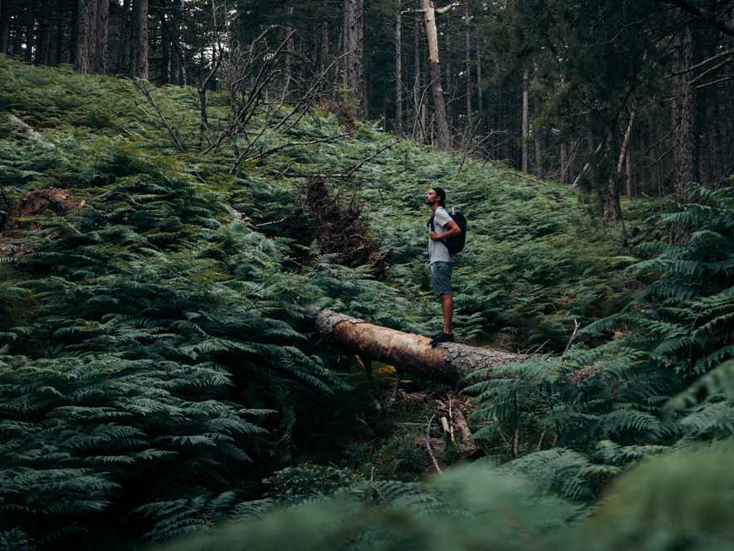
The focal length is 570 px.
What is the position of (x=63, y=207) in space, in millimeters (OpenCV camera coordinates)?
(-4078, -919, 8272)

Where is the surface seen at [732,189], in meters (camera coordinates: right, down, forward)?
(2.99, -0.70, 4.40)

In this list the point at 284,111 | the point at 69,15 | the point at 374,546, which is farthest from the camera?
the point at 69,15

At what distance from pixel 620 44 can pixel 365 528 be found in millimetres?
6922

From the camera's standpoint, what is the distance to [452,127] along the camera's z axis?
42.4m

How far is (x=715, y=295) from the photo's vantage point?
3851 mm

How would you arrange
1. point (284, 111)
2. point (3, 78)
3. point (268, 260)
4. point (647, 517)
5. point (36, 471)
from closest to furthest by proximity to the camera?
point (647, 517)
point (36, 471)
point (268, 260)
point (3, 78)
point (284, 111)

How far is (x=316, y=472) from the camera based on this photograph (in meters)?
4.42

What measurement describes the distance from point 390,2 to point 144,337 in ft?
115

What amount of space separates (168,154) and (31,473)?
7.43 m

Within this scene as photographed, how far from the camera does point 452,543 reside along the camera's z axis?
1137mm

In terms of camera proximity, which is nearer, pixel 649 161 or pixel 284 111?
pixel 649 161

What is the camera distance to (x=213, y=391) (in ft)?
17.7

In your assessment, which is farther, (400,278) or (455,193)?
(455,193)

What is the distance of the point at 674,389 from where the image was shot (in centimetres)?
351

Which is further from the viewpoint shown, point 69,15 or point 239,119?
point 69,15

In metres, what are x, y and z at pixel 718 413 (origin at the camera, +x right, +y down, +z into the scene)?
(1.67, 0.65, 2.55)

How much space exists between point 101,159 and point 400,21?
31.1 meters

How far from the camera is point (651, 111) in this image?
9.26 metres

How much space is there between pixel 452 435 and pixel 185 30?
39.9 m

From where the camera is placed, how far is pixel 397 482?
264 cm

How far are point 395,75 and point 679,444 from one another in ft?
139

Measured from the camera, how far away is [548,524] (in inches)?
69.1
